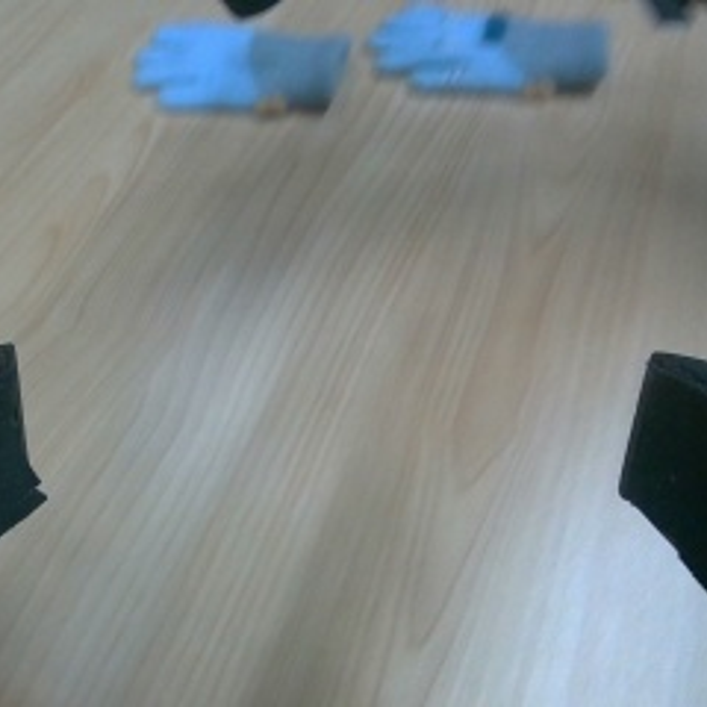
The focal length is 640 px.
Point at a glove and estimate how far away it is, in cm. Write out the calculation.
Pixel: (216, 66)
Edge pixels: (136, 67), (343, 67)
Apparent size = 343 - 136 = 207 px
True size ~ 12.7 cm
Distance = focal length * true size / apparent size = 640 * 12.7 / 207 = 39.3 cm
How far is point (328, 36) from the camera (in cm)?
40.7
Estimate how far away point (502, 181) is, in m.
0.32
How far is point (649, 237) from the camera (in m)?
0.29
